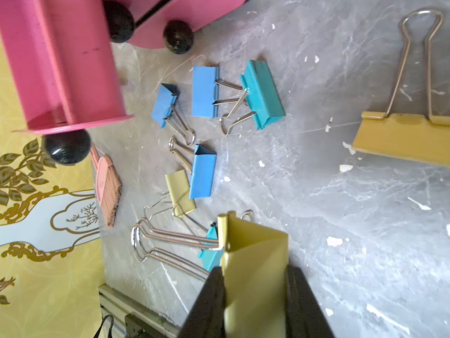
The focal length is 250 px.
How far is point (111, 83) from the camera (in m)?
0.139
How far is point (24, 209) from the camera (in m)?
0.573
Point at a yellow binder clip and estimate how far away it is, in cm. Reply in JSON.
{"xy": [416, 138], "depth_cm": 13.9}
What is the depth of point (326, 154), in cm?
18.8
